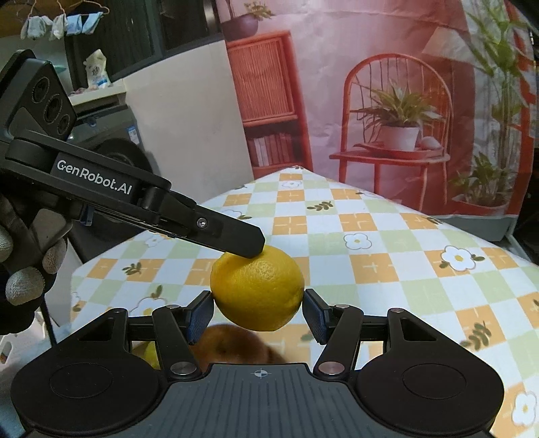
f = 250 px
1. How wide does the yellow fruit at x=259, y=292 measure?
51 mm
